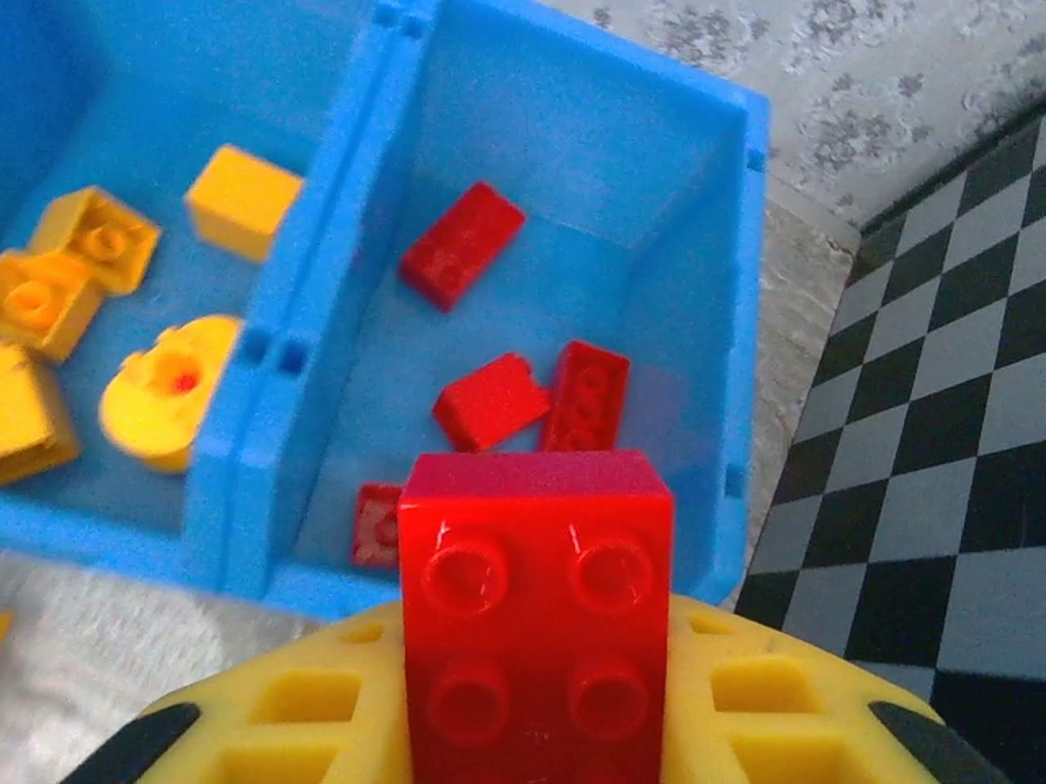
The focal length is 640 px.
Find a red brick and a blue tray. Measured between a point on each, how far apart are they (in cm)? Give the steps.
Red brick: pixel (538, 628), depth ≈ 6.4 cm
Blue tray: pixel (744, 312), depth ≈ 22.9 cm
Offset across the image ≈ 9.4 cm
Depth offset = 22.9 - 6.4 = 16.5 cm
Straight-line distance = √(offset across the image² + depth offset²) = √(9.4² + 16.5²) = 19.0 cm
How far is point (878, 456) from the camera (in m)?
0.281
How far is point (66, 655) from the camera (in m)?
0.234
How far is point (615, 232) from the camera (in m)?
0.346
